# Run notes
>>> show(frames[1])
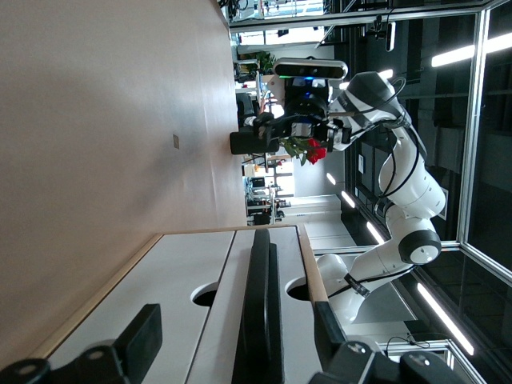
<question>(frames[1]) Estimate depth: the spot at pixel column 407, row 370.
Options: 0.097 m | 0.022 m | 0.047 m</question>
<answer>0.097 m</answer>
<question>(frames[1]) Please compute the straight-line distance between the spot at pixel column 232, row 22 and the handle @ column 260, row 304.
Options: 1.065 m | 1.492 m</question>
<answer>1.492 m</answer>
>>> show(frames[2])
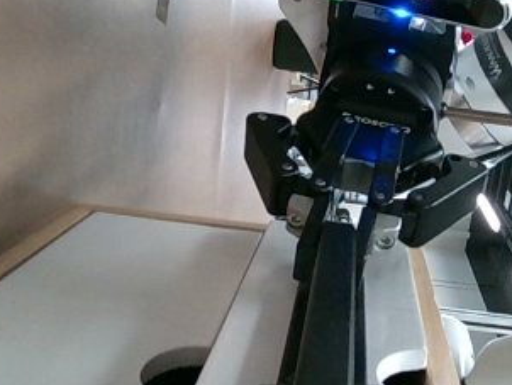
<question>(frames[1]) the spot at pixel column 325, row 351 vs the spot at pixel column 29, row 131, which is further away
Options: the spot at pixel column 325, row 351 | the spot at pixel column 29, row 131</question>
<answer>the spot at pixel column 29, row 131</answer>
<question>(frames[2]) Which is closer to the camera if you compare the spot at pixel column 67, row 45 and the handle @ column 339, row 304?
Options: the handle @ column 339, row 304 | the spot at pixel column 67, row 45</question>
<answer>the handle @ column 339, row 304</answer>
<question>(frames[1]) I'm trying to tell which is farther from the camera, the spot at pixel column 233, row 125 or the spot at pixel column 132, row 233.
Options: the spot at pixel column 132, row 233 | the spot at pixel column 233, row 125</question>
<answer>the spot at pixel column 233, row 125</answer>
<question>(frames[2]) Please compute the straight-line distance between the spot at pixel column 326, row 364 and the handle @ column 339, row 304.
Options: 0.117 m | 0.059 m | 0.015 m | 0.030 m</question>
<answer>0.030 m</answer>
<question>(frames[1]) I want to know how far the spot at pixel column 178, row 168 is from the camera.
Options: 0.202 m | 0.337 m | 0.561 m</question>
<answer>0.561 m</answer>
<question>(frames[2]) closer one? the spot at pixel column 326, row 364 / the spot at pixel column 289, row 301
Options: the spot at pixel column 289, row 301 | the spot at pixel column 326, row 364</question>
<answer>the spot at pixel column 326, row 364</answer>
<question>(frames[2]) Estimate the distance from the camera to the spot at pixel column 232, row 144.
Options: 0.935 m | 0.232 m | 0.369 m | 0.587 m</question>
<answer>0.935 m</answer>
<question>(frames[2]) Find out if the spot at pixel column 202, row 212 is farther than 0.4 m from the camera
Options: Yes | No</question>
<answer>Yes</answer>
